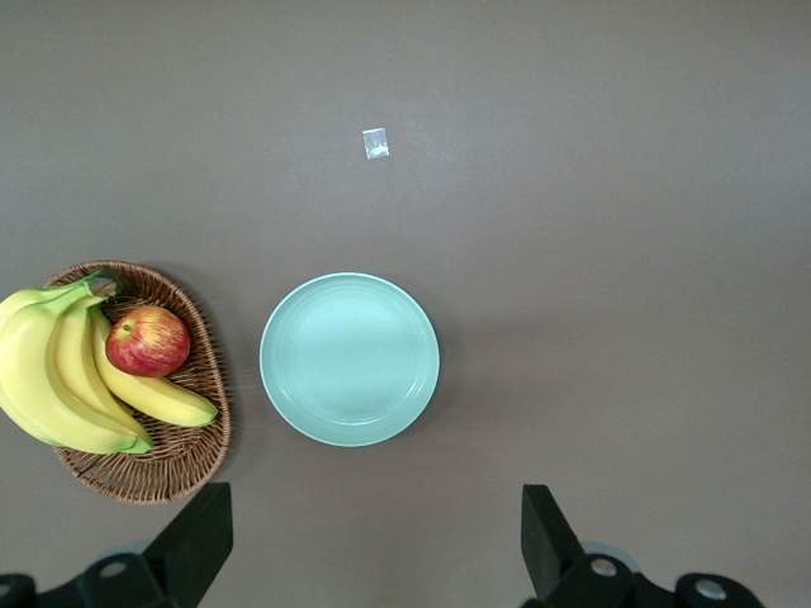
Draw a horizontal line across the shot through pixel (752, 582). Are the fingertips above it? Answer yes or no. Yes.
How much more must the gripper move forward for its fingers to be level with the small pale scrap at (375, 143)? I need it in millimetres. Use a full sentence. The approach-axis offset between the TCP and the small pale scrap at (375, 143) is 386mm.
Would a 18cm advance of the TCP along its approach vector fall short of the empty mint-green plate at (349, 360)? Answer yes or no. yes
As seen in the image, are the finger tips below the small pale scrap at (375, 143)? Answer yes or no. Yes.
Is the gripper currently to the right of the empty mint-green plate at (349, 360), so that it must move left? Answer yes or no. yes
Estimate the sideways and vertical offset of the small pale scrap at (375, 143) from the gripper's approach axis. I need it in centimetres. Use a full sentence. The alignment correction needed for the small pale scrap at (375, 143) in the end effector's frame is 2.7cm to the left and 20.9cm up.
